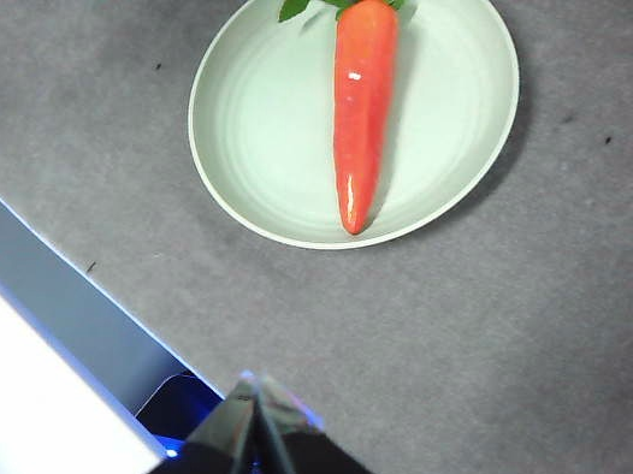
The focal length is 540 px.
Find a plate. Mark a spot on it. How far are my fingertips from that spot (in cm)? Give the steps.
Where the fingertips would meet: pixel (257, 391), depth ≈ 13.4 cm
Plate: pixel (260, 120), depth ≈ 37.1 cm
Ahead = object depth - fingertip depth = 37.1 - 13.4 = 23.7 cm
Right of the fingertips ≈ 0.2 cm
Down from the fingertips ≈ -14.0 cm
Straight-line distance = √(ahead² + right² + down²) = √(23.7² + 0.2² + (-14.0)²) = 27.5 cm
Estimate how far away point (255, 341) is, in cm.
33.5
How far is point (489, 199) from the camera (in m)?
0.319
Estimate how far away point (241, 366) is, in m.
0.334
